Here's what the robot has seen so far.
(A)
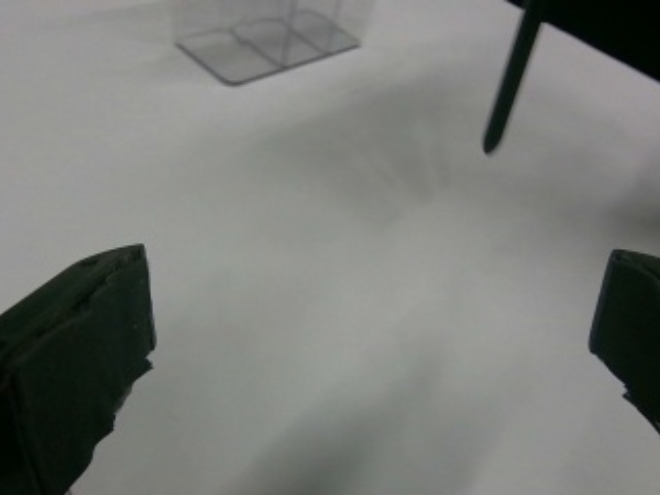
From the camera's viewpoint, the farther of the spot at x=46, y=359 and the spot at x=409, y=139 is the spot at x=409, y=139.
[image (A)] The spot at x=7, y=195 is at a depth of 184 mm.
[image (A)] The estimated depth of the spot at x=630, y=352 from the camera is 76 mm.
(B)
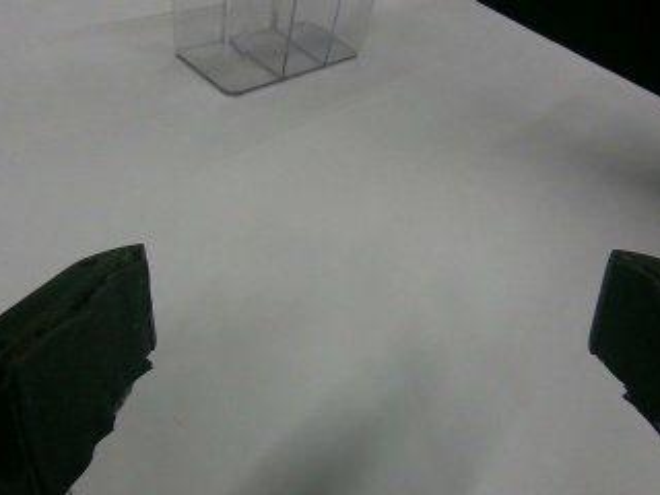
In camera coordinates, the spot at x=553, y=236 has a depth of 253 mm.
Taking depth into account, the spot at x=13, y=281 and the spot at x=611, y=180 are 348 mm apart.
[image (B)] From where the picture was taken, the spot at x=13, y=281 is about 162 mm away.
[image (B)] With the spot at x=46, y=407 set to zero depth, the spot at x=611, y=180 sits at 247 mm.
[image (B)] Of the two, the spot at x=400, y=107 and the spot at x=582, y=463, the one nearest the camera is the spot at x=582, y=463.
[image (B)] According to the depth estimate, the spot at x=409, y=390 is 170 mm from the camera.
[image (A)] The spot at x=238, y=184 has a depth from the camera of 217 mm.
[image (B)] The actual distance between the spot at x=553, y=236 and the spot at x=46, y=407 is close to 255 mm.
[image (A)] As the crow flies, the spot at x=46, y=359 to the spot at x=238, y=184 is 163 mm.
